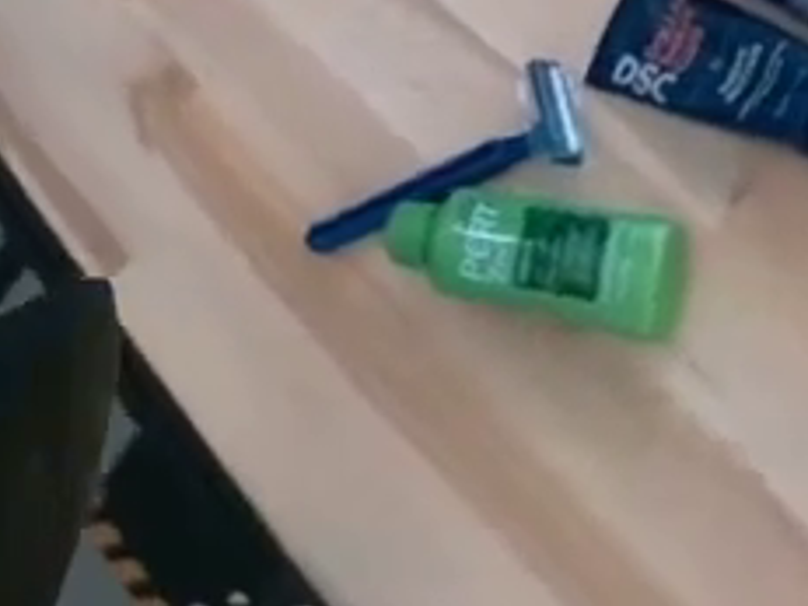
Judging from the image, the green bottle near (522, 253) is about 100mm long.
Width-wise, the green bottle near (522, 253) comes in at 33mm.
